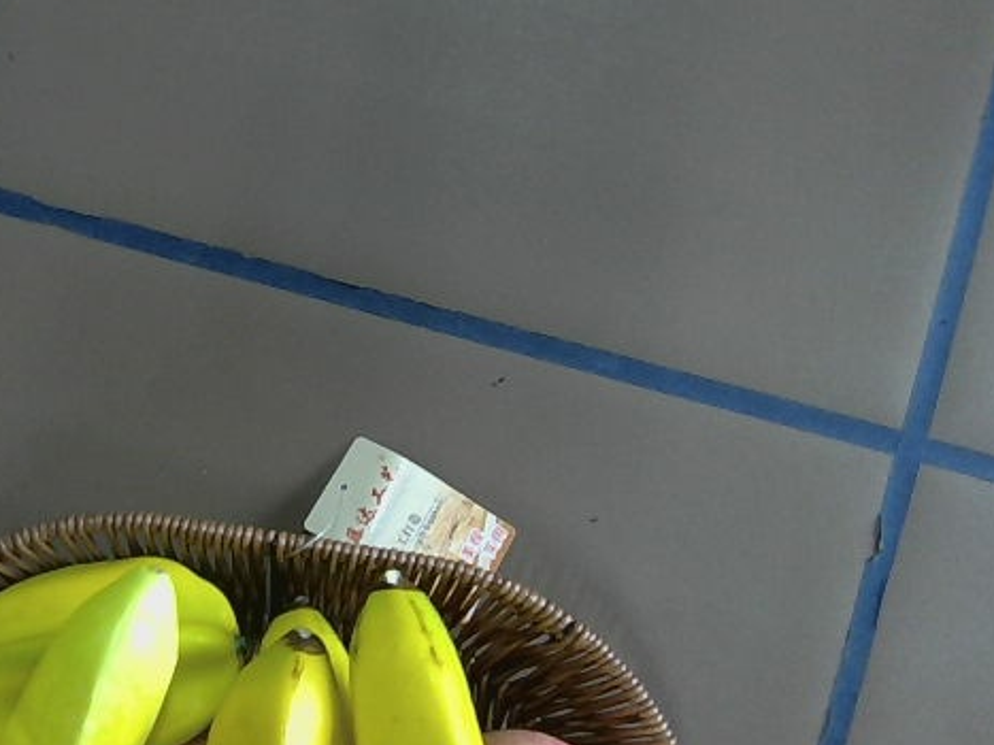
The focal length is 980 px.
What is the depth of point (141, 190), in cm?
39.0
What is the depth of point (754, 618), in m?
0.38
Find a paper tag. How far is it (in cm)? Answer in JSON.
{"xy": [382, 503], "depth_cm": 37.2}
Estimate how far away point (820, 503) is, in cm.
37.9
